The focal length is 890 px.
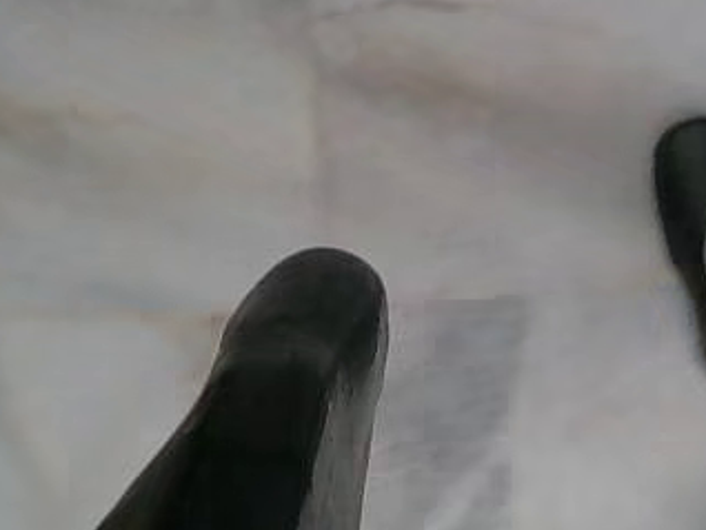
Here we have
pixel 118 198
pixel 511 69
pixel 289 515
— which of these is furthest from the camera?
pixel 118 198

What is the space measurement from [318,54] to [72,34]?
0.165 meters

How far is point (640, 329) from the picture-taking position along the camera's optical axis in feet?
1.908

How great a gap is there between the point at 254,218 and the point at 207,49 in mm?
115

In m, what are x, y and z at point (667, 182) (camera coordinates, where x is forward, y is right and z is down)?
(0.559, 0.206, -0.053)

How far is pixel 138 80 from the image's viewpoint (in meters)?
0.624

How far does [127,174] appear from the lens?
0.640m

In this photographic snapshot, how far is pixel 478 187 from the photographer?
59.1cm

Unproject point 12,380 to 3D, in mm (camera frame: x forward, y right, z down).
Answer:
(700, -244, 85)

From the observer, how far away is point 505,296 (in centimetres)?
60.2

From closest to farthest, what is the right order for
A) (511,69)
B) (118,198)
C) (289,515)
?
(289,515), (511,69), (118,198)

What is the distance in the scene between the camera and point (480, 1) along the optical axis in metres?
0.564

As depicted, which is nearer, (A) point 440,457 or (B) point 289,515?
(B) point 289,515

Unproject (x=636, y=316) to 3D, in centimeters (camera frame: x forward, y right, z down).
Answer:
(58.1, 19.2, 3.5)

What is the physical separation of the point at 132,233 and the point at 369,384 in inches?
22.63

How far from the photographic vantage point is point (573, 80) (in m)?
0.563

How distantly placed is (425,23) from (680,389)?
0.299m

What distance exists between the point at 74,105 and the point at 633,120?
1.228 ft

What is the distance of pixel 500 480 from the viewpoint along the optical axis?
0.625m

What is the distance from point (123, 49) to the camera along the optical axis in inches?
24.45

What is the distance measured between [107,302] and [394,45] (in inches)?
10.77

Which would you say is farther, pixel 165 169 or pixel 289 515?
pixel 165 169
